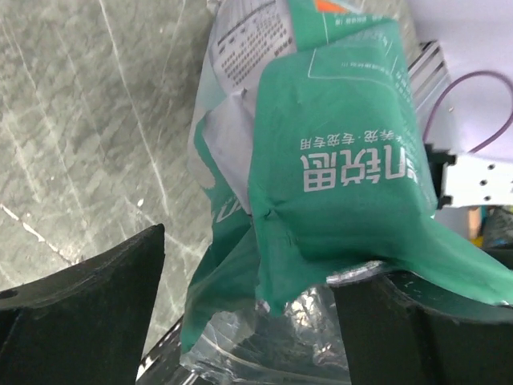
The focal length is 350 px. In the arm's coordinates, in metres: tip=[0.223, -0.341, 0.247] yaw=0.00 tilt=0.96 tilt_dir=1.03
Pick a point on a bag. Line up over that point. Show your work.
Bag: pixel (323, 176)
Spot straight below the gripper: (247, 235)
Gap right in the picture ≈ 0.000 m
Gap up in the picture ≈ 0.028 m
Picture right, in the arm's axes = (cos(yaw), sin(yaw)) = (cos(0.00), sin(0.00)) = (1.000, 0.000)
Picture up, in the arm's axes = (-sin(yaw), cos(yaw)) = (0.000, 1.000)
Move = gap right × picture right + gap up × picture up = 0.000 × (1.000, 0.000) + 0.028 × (0.000, 1.000) = (0.000, 0.028) m
Goal = tip + move = (0.223, -0.341) + (0.000, 0.028) = (0.223, -0.313) m
Length of the move = √(0.000² + 0.028²) = 0.028 m
Lined up to begin with (within 0.02 m)? 0.028 ≥ 0.02, so no
